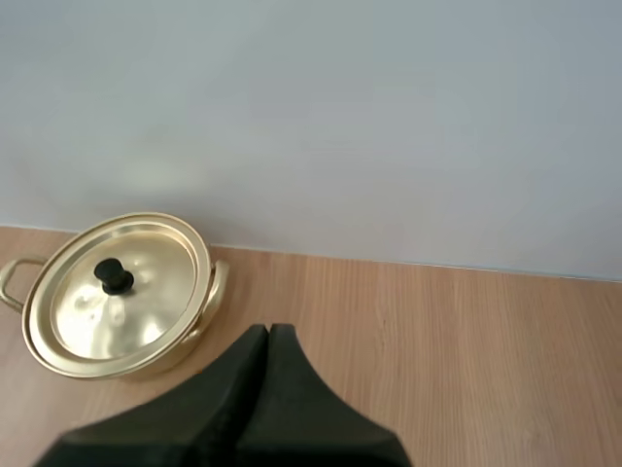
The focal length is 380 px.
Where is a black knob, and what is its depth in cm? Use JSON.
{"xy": [118, 281], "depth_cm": 33.4}
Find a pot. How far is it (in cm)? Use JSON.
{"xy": [123, 301], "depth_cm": 34.1}
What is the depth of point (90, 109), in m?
0.31
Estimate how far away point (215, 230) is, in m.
0.44
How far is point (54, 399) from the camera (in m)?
0.37
